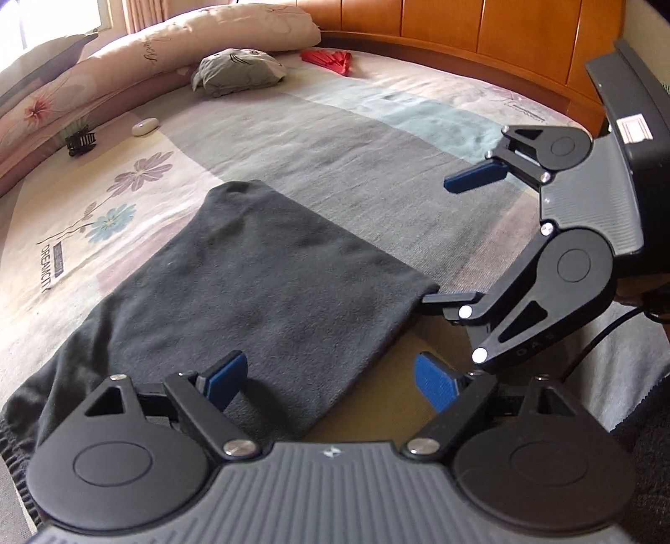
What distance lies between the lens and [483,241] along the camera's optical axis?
0.827 ft

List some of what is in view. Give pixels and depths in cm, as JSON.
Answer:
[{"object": "patterned bed sheet", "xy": [377, 138], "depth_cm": 37.3}, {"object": "dark grey fleece garment", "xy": [268, 288], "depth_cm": 20.1}]

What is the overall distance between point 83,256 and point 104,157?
29.4 cm

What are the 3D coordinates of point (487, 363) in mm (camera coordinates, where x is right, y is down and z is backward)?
(71, 37, -128)

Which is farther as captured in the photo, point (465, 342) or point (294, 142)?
point (294, 142)

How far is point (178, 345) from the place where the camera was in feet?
0.550

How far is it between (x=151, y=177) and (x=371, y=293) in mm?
339

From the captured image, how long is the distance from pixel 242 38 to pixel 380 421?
96.6cm

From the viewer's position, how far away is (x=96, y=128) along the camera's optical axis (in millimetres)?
559

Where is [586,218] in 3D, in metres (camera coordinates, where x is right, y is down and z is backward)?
(0.125, -0.032, -0.114)

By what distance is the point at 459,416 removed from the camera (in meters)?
0.069

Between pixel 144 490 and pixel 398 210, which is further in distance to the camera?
pixel 398 210

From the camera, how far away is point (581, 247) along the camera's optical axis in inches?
4.40

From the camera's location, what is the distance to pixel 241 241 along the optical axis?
9.09 inches

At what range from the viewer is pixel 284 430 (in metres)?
0.139

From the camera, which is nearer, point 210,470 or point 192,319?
point 210,470

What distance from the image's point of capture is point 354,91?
516 mm

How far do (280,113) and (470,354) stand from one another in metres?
0.445
